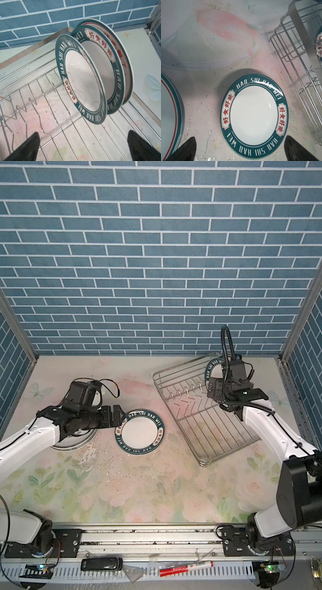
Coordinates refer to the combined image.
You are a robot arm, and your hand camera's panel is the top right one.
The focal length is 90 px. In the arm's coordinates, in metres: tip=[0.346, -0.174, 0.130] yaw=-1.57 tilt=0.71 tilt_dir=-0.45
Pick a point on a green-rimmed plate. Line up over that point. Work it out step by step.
Green-rimmed plate: pixel (254, 116)
Going straight down, the gripper lands at: (222, 123)
Error right in the picture ≈ 0.086 m
Error up in the picture ≈ 0.004 m
Picture right, in the arm's axes = (cos(yaw), sin(yaw)) = (cos(-1.57), sin(-1.57)) = (0.001, -1.000)
Picture up, in the arm's axes = (-sin(yaw), cos(yaw)) = (1.000, 0.001)
Move = error right · picture right + error up · picture up = 0.086 · (0.001, -1.000) + 0.004 · (1.000, 0.001) = (0.004, -0.086) m
Goal = tip + move = (0.346, -0.174) + (0.004, -0.086) = (0.350, -0.260) m
Length of the move = √(0.004² + (-0.086)²) = 0.086 m
Lined up already (within 0.02 m)? 0.086 ≥ 0.02, so no
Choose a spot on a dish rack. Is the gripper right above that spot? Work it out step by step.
Dish rack: pixel (308, 46)
Going straight down, the gripper lands at: (222, 123)
Error right in the picture ≈ 0.139 m
Error up in the picture ≈ 0.133 m
Picture right, in the arm's axes = (cos(yaw), sin(yaw)) = (cos(-1.57), sin(-1.57)) = (0.001, -1.000)
Picture up, in the arm's axes = (-sin(yaw), cos(yaw)) = (1.000, 0.001)
Move = error right · picture right + error up · picture up = 0.139 · (0.001, -1.000) + 0.133 · (1.000, 0.001) = (0.133, -0.139) m
Goal = tip + move = (0.346, -0.174) + (0.133, -0.139) = (0.479, -0.313) m
Length of the move = √(0.133² + (-0.139)²) = 0.192 m
Lined up (within 0.02 m)? 0.192 ≥ 0.02, so no
